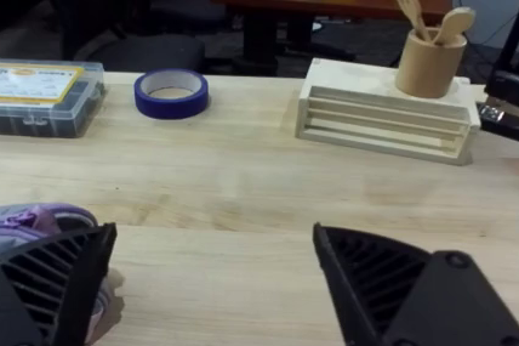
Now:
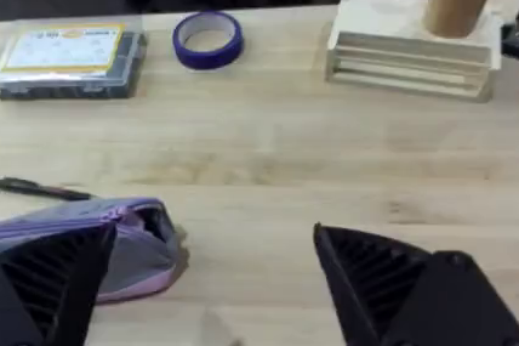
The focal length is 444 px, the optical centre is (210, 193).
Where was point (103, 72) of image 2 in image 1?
[50, 105]
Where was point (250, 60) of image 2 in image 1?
[215, 115]
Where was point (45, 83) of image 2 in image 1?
out of view
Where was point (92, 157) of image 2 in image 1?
[19, 190]
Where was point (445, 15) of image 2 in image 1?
[419, 73]
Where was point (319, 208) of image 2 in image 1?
[291, 257]
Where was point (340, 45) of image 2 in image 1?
[312, 97]
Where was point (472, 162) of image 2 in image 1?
[463, 219]
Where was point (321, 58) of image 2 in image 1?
[291, 117]
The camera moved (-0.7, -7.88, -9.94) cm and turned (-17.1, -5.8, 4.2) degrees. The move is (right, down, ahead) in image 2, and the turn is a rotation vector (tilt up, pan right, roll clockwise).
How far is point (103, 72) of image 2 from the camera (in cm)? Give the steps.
Match in image 1: (50, 105)
Lens distortion: small
Without the rotation = (50, 105) rotated by (17.1, 5.8, -4.2) degrees = (74, -28)
Disparity in y = -28 - 72 = -100 px
Pixels from centre = -28 - 193 = -221 px
Depth = (focal length * move down - pixels from centre * move ahead) / disparity = (444 * (-7.88) - (-221) * (-9.94)) / (-100) = (-3498.72 - 2196.74) / (-100) = -5695.46 / (-100) = 57.0 cm
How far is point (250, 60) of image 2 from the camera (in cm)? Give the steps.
Match in image 1: (215, 115)
Lens distortion: small
Without the rotation = (215, 115) rotated by (17.1, 5.8, -4.2) degrees = (252, -37)
Disparity in y = -37 - 60 = -97 px
Pixels from centre = -37 - 193 = -230 px
Depth = (focal length * move down - pixels from centre * move ahead) / disparity = (444 * (-7.88) - (-230) * (-9.94)) / (-97) = (-3498.72 - 2286.2) / (-97) = -5784.92 / (-97) = 59.6 cm
